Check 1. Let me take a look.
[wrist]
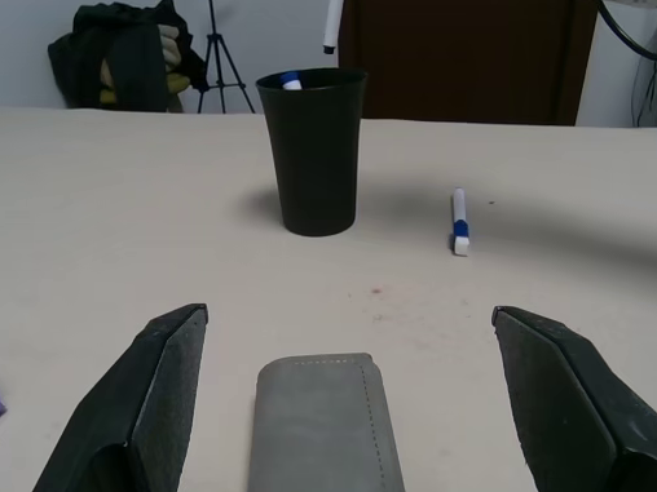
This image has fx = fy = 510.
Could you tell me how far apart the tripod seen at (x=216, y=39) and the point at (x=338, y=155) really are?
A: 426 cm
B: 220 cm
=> B
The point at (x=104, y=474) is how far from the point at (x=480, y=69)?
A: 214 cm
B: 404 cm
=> A
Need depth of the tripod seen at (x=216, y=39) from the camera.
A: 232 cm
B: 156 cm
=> A
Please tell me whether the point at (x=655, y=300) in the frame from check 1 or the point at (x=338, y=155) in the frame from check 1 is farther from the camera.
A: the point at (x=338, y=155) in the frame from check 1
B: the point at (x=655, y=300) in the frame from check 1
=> A
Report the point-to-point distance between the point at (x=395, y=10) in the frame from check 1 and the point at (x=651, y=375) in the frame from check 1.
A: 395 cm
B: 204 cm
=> B
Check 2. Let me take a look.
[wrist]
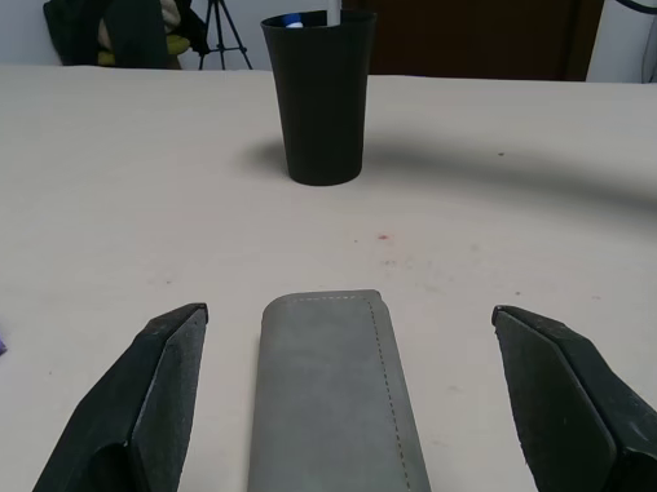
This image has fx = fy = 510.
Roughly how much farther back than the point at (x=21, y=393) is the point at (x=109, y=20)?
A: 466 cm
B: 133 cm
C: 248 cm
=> B
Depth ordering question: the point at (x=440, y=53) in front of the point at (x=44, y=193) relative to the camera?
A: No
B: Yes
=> A
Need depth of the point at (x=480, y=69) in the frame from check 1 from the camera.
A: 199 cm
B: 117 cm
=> A
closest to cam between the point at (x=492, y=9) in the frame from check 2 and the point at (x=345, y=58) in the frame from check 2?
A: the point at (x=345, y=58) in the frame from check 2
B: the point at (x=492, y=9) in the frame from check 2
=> A
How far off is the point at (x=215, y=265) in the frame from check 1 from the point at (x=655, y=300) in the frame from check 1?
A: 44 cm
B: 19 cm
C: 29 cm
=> C
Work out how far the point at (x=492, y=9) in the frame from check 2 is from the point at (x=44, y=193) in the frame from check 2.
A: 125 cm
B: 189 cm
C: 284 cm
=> B
